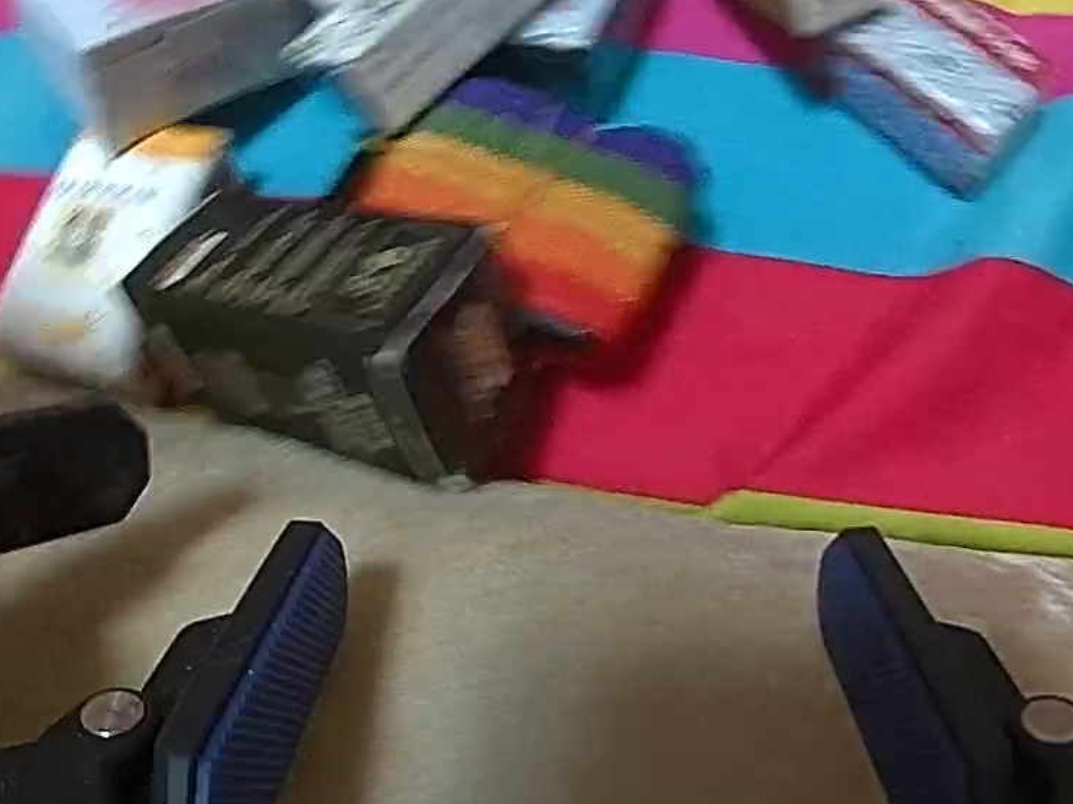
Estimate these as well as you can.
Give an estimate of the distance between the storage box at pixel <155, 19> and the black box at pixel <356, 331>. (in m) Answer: The distance is about 0.117 m.
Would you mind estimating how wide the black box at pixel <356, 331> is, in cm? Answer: I'd say 4.7 cm.
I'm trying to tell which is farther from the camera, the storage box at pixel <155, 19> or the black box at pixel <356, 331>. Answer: Farther: the storage box
